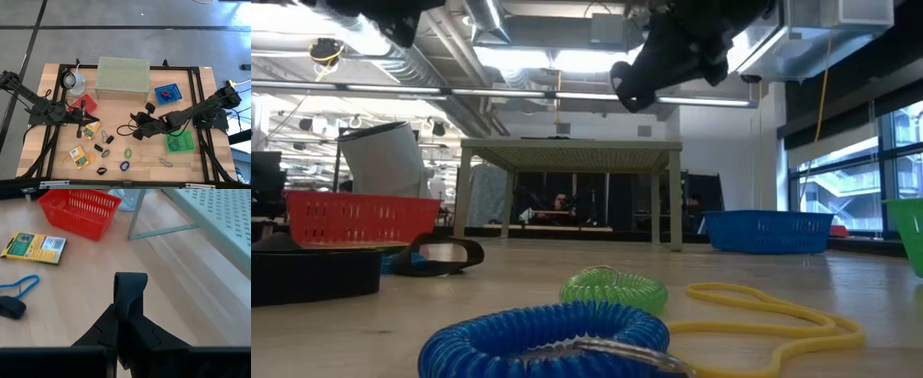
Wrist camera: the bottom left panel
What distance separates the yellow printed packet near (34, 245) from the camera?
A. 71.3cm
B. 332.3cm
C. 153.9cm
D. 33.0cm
D
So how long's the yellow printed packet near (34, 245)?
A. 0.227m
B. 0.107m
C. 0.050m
B
